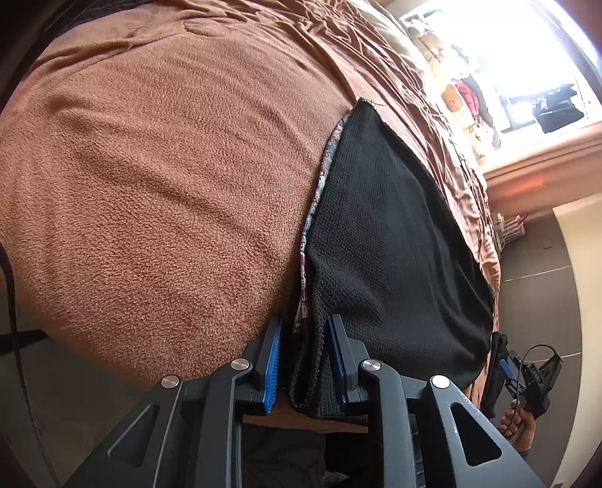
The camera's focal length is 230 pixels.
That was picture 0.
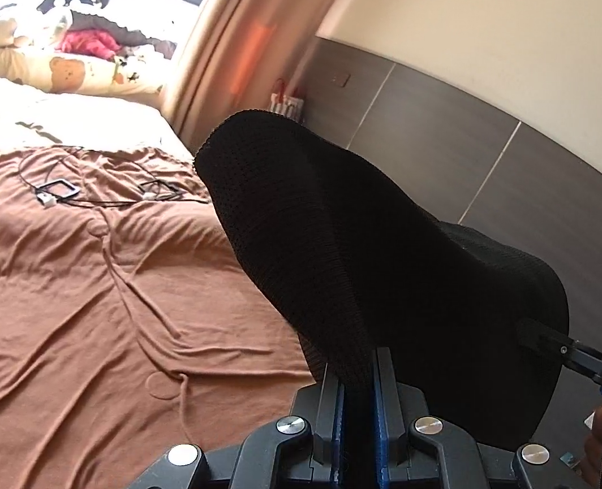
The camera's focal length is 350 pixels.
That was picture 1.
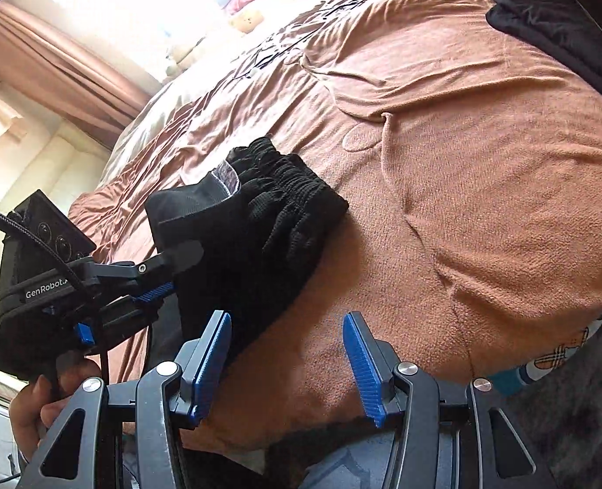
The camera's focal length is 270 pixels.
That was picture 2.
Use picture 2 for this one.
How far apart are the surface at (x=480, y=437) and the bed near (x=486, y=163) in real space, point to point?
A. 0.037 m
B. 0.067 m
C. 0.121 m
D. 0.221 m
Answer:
D
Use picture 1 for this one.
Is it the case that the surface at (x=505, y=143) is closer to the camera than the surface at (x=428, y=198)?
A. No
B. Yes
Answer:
B
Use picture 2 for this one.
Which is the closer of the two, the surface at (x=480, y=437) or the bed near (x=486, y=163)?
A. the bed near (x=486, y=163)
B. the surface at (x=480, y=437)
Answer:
B
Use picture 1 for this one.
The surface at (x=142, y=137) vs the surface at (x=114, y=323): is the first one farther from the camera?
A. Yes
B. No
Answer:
A
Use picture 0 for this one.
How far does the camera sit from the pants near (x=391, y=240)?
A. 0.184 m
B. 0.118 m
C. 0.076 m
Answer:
A
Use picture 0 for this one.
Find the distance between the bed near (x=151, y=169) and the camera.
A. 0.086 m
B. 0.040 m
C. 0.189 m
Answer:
A
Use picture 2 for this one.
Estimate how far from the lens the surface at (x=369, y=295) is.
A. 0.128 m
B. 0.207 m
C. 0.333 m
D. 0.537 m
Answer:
B
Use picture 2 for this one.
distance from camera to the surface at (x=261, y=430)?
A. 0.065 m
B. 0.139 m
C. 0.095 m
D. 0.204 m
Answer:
D
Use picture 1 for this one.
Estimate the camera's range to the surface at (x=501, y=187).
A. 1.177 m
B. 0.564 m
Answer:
A
